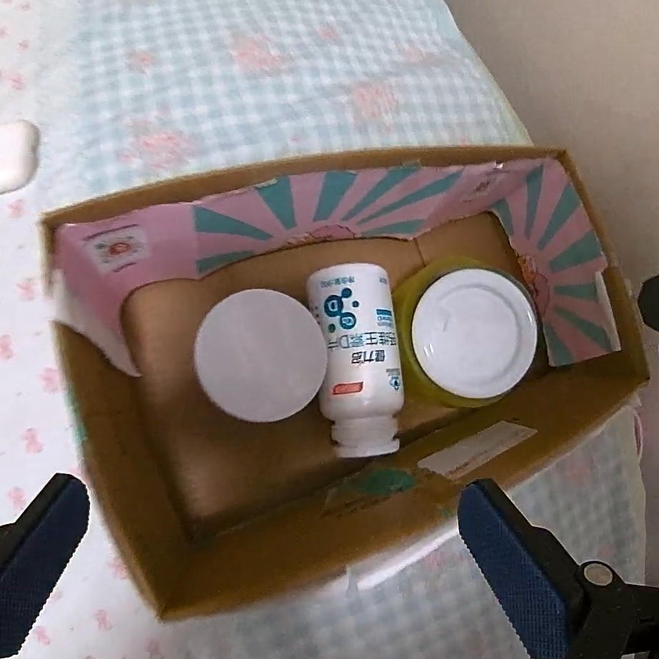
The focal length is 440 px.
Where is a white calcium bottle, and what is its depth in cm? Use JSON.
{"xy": [355, 361], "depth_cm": 22.8}
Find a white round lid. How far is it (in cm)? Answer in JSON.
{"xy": [259, 354], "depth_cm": 21.1}
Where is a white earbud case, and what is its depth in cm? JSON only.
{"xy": [9, 158], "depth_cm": 23.6}
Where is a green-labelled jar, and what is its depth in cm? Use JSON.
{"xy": [479, 333], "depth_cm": 22.5}
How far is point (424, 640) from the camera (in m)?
0.234
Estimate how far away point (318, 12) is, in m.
0.312
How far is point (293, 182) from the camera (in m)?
0.195
